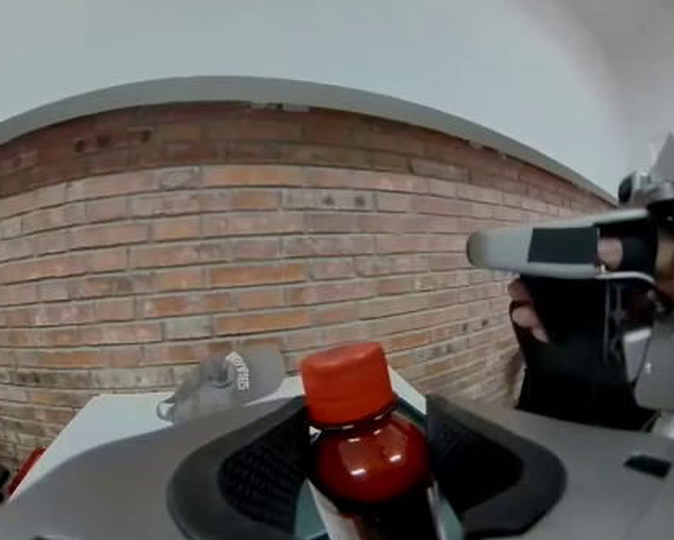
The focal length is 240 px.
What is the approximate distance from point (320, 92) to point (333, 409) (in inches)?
23.28

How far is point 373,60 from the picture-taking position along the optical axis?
0.459 m

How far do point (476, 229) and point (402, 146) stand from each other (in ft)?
1.251

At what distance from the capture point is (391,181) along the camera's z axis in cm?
64.6

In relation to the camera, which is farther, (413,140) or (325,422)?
(413,140)

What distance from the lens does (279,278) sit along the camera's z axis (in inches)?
23.01

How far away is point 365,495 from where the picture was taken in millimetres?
66

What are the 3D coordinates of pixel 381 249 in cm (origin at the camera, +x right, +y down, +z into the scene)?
(12.2, -5.8, 65.3)

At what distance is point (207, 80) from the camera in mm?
393

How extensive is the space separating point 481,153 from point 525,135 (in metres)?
0.170

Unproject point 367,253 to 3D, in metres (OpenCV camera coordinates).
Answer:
(0.081, -0.043, 0.643)

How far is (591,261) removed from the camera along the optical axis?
7.7 cm

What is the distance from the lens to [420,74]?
0.493 meters

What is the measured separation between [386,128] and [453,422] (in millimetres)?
730

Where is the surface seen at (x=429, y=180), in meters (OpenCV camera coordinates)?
(0.278, -0.278, 0.681)

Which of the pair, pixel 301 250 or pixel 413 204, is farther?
pixel 413 204

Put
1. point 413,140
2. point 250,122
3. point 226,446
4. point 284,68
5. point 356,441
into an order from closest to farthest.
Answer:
point 226,446 < point 356,441 < point 284,68 < point 250,122 < point 413,140

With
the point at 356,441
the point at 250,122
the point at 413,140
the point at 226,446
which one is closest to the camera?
the point at 226,446

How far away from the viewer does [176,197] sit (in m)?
0.507

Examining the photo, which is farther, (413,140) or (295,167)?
(413,140)

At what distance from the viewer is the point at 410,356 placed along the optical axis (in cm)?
71.1

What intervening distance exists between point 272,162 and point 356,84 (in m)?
0.262

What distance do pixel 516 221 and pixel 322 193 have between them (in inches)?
30.96
